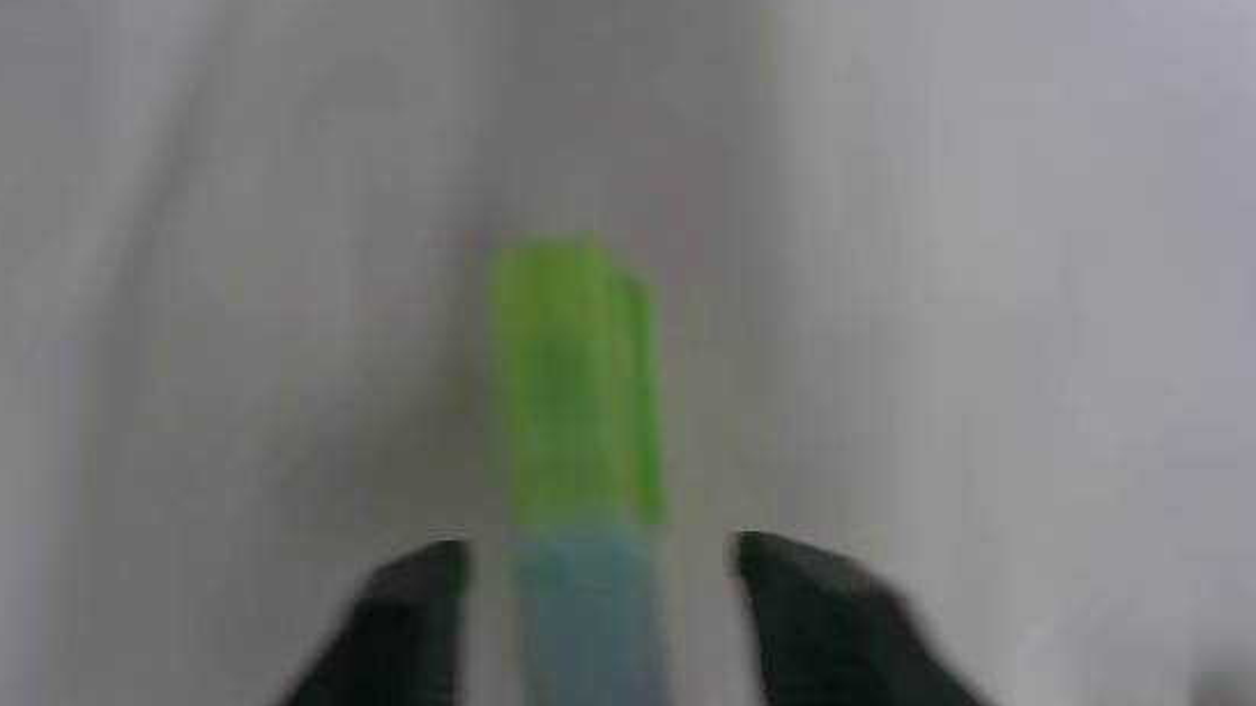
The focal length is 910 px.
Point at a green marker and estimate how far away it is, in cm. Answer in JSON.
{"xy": [583, 398], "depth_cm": 10.2}
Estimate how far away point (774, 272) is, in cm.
13.3
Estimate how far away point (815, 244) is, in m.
0.136
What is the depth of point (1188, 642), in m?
0.126
